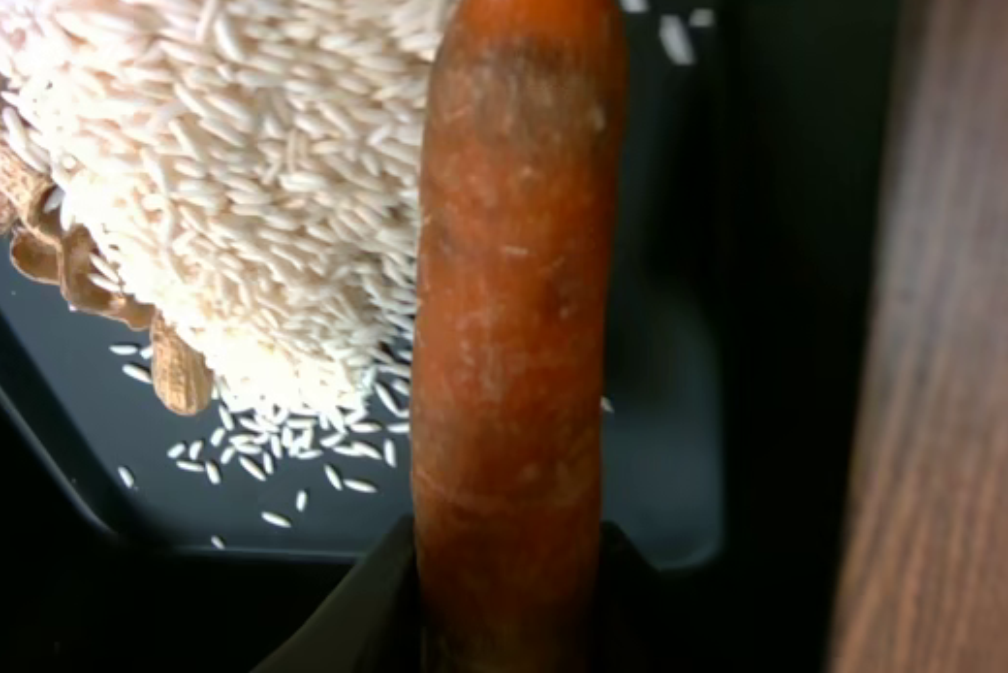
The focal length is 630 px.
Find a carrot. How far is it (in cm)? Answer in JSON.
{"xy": [530, 70], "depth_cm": 6.1}
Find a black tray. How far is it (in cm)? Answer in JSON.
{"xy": [94, 421], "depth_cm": 15.0}
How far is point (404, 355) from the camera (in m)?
0.123
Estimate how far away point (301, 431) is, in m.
0.138
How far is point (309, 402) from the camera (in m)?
0.131
